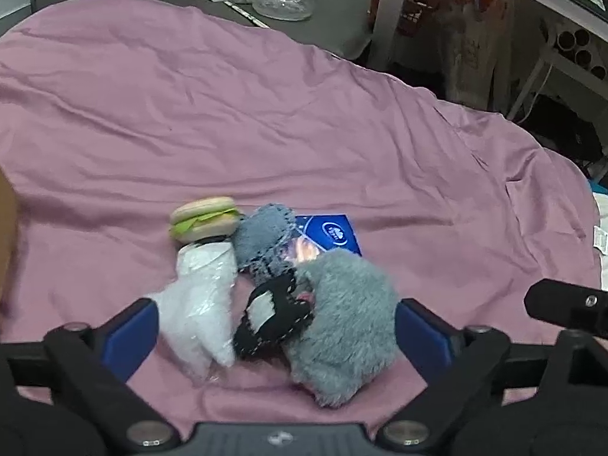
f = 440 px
A pointer held at the blue packet @ column 331, row 235 should indicate the burger toy. Which way in the image does it aim horizontally, right or left?
Left
If the photo is trimmed a little at a time from the top, which of the burger toy or the grey furry plush gets cut off first?
The burger toy
To set a cup down right next to the burger toy, which side of the image should it go on, right or left?
Left
